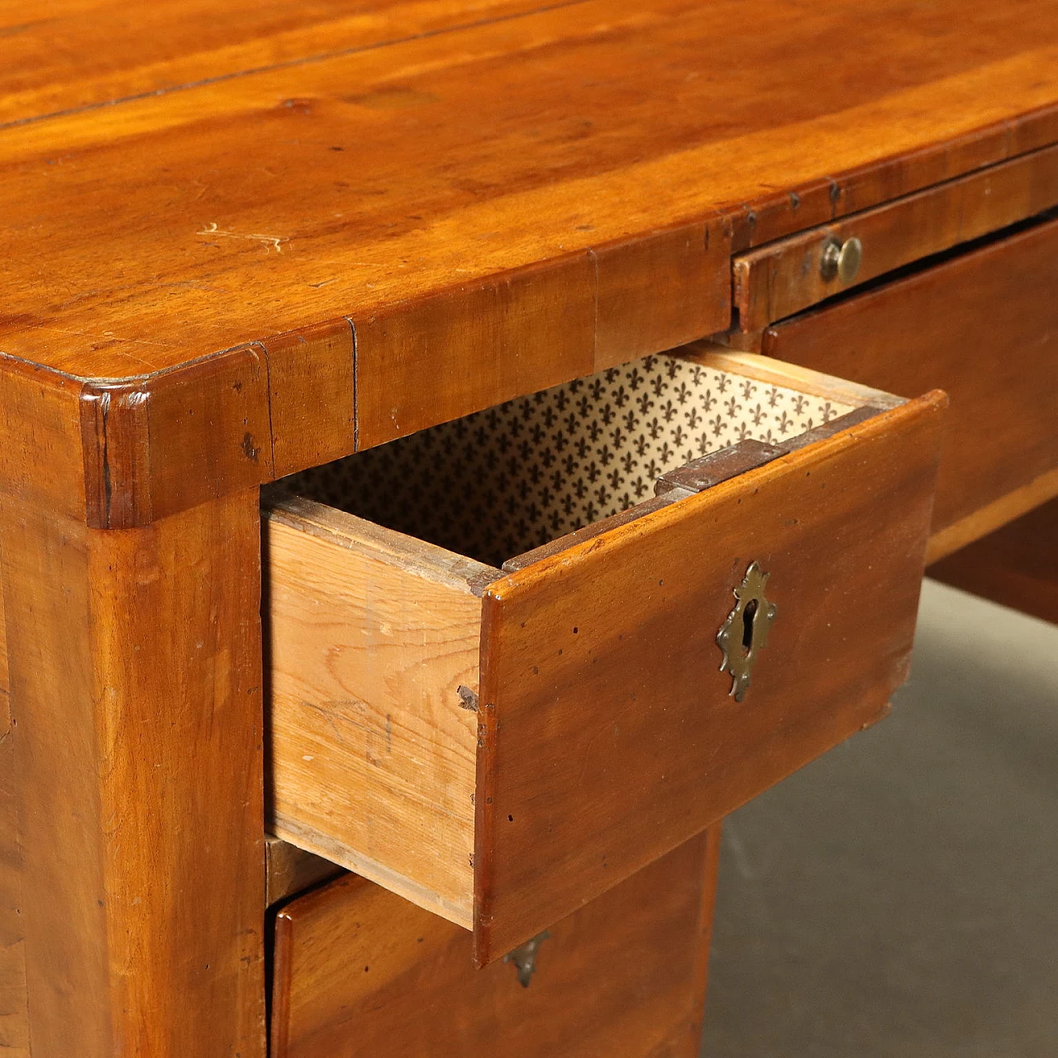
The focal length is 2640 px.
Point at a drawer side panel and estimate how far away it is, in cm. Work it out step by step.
Pixel: (374, 705)
Edges: (335, 511), (408, 898)
Apparent size = sqrt((408 - 335)^2 + (898 - 511)^2) = 394 px
Physical size ≈ 18.5 cm
Distance from the camera = focal length * physical size / apparent size = 2640 * 18.5 / 394 = 124.0 cm
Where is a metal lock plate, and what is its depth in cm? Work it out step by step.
Pixel: (746, 630)
Edges: (734, 699), (759, 564)
Apparent size = sqrt((759 - 734)^2 + (699 - 564)^2) = 137 px
Physical size ≈ 6.8 cm
Distance from the camera = focal length * physical size / apparent size = 2640 * 6.8 / 137 = 131.0 cm
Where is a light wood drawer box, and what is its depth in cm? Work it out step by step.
Pixel: (583, 626)
Edges: (271, 796), (937, 436)
Apparent size = sqrt((937 - 271)^2 + (796 - 436)^2) = 757 px
Physical size ≈ 36.4 cm
Distance from the camera = focal length * physical size / apparent size = 2640 * 36.4 / 757 = 126.9 cm
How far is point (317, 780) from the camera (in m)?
1.287
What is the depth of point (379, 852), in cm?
126.5
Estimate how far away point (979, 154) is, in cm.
161.2
